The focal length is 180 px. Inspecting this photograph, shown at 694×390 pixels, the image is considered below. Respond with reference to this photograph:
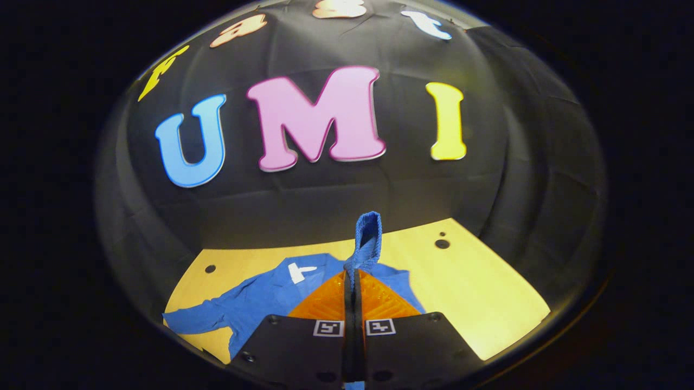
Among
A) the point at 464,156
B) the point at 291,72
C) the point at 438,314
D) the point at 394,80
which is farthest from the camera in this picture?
the point at 464,156

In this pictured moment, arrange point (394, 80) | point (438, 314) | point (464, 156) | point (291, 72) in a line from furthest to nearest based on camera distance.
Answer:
1. point (464, 156)
2. point (394, 80)
3. point (291, 72)
4. point (438, 314)

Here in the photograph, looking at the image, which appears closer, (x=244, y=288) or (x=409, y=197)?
(x=244, y=288)

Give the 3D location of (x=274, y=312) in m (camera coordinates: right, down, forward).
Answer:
(-0.184, 0.322, 0.317)

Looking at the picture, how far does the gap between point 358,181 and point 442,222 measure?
1.385 feet

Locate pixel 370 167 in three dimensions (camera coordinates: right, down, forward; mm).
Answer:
(66, -108, 500)

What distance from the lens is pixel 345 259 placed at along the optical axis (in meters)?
0.524

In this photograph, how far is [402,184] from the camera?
0.544m

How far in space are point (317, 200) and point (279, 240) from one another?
0.242 meters

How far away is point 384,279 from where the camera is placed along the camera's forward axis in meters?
0.411

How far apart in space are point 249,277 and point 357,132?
0.605 meters

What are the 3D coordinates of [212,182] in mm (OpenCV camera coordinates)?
(-444, -62, 441)

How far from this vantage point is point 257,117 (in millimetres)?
384

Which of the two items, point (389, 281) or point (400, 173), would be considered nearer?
point (389, 281)

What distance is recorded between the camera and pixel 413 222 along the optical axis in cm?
63.1

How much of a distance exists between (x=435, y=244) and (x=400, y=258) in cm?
14.5

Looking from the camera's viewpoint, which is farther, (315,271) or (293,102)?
(315,271)

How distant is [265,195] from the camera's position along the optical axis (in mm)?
499

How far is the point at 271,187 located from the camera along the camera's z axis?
0.490 meters

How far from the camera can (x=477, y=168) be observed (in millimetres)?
563

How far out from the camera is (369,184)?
0.526 metres

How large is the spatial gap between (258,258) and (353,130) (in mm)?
587

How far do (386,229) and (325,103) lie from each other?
1.712ft
